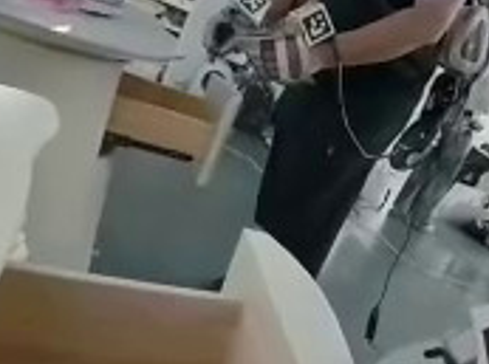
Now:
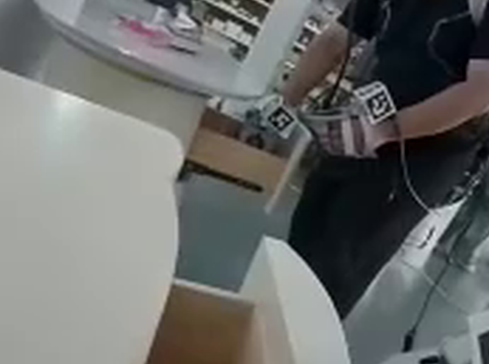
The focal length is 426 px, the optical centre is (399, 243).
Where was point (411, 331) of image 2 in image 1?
[378, 302]
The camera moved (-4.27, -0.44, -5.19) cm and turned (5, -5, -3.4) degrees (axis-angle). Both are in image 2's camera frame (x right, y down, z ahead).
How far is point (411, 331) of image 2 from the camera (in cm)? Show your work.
Same point in image 1: (378, 302)
Lens distortion: small
Corrected for the turn = (378, 302) rotated by (-5, 5, 3.4) degrees = (411, 340)
Parallax in y = 340 - 331 = 9 px, too small to triangulate
Estimated depth ~ 219.9 cm
